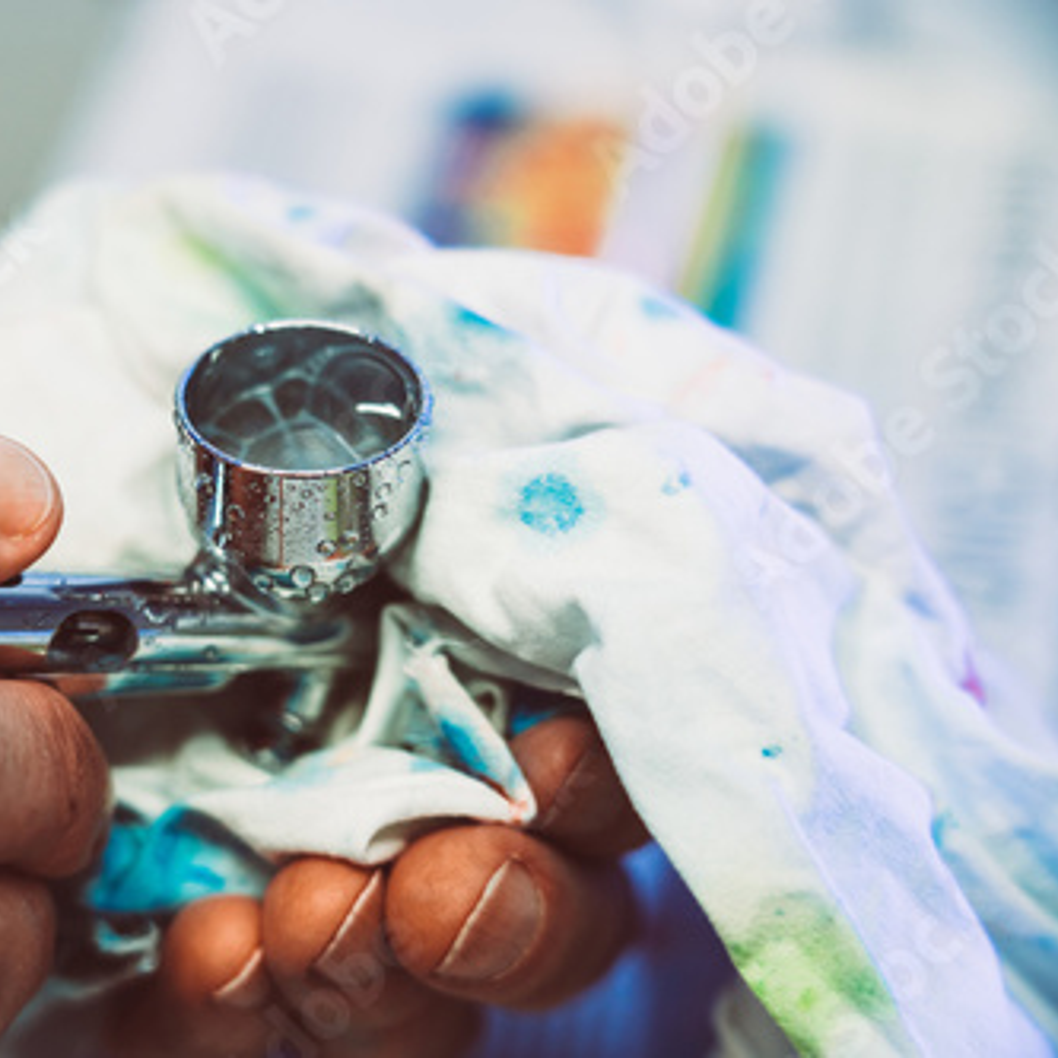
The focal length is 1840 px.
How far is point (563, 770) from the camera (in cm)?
18.4
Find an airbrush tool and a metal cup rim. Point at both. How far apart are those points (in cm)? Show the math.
Airbrush tool: at (252, 519), depth ~ 17.5 cm
Metal cup rim: at (316, 471), depth ~ 17.1 cm
Gap in the image plane ~ 0.7 cm
Depth gap = 17.5 - 17.1 = 0.4 cm
Total distance = sqrt(gap in the image plane**2 + depth gap**2) = sqrt(0.7**2 + 0.4**2) = 0.8 cm
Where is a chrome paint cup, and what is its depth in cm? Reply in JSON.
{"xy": [303, 455], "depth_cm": 19.1}
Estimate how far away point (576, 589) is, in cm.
17.8
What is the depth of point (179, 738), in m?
0.203
